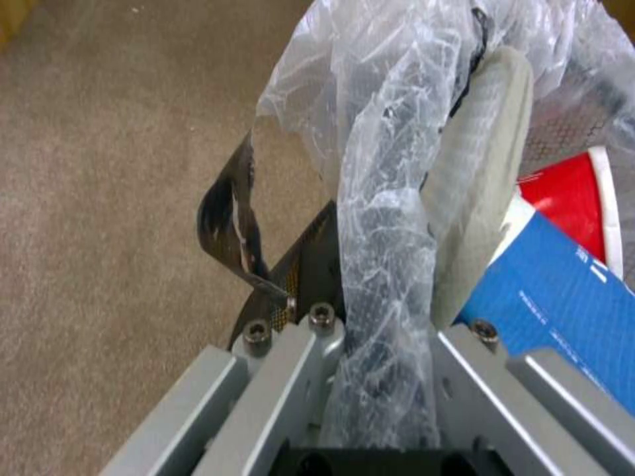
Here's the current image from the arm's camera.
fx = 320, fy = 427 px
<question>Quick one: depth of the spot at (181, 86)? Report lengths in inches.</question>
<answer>Roughly 24.9 inches</answer>
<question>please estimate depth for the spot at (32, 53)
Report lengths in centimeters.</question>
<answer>Roughly 57.0 centimeters</answer>
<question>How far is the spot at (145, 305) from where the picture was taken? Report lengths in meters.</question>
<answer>Roughly 0.447 meters</answer>
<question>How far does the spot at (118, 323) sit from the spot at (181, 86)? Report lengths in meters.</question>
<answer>Roughly 0.372 meters</answer>
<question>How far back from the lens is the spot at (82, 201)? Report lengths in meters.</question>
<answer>Roughly 0.483 meters</answer>
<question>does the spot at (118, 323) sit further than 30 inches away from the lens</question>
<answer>No</answer>
